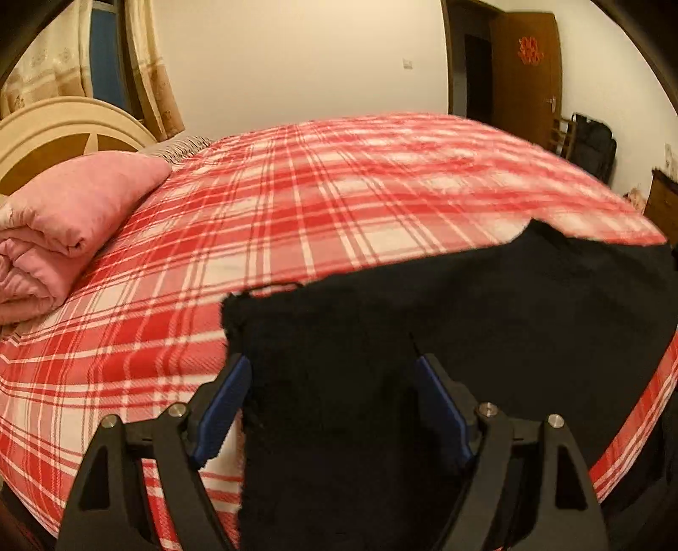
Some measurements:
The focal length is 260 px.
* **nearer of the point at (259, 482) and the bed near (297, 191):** The point at (259, 482).
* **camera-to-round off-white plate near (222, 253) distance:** No round off-white plate in view.
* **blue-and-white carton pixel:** No blue-and-white carton visible.
